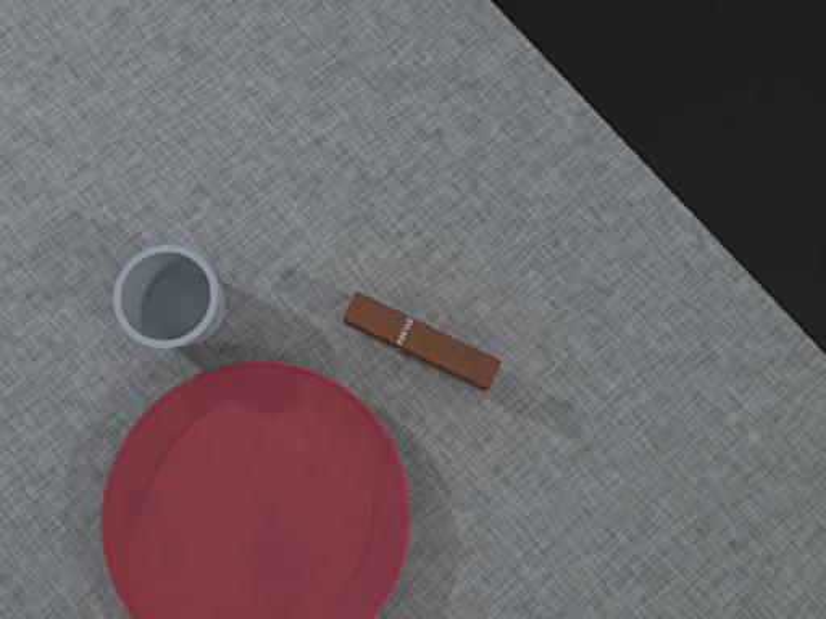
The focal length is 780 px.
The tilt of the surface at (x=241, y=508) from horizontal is 0 degrees.
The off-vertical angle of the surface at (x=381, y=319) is 90 degrees.
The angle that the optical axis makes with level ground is 82 degrees.
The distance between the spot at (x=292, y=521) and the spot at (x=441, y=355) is 0.114 m.
